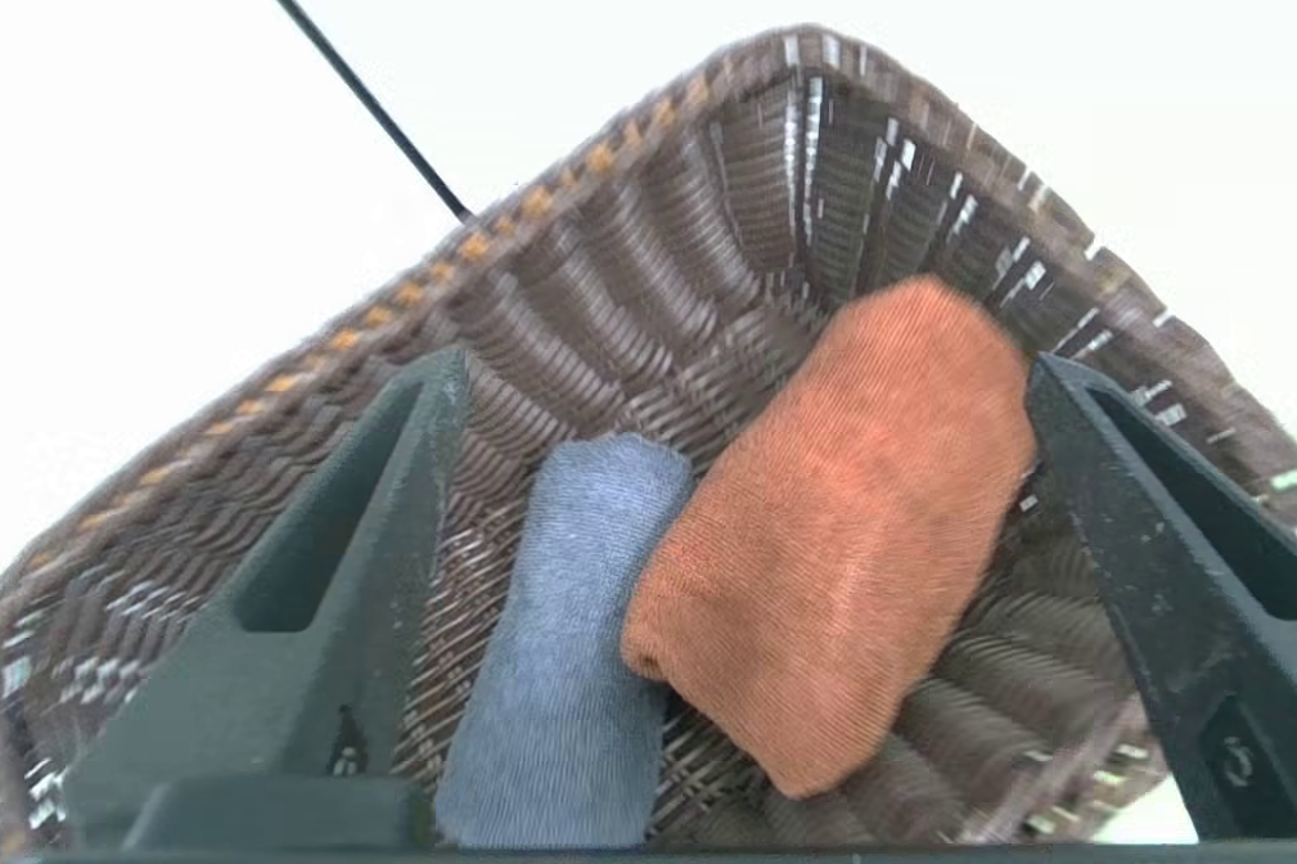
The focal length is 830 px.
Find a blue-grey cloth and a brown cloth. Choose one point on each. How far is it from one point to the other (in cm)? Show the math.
Blue-grey cloth: pixel (548, 784), depth ≈ 21.7 cm
Brown cloth: pixel (816, 566), depth ≈ 19.9 cm
Offset in the image plane ≈ 9.1 cm
Depth offset = 21.7 − 19.9 = 1.8 cm
Distance = √(offset in the image plane² + depth offset²) = √(9.1² + 1.8²) = 9.3 cm
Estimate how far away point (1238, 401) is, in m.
0.180
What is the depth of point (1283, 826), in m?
0.073
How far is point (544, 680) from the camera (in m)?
0.224
